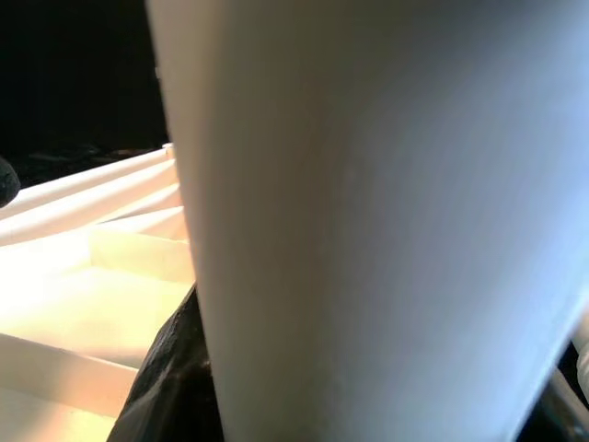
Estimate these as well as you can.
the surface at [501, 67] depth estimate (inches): 1.9
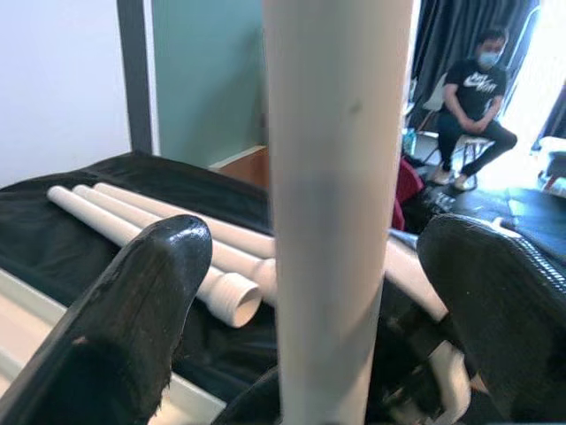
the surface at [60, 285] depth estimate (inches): 14.4
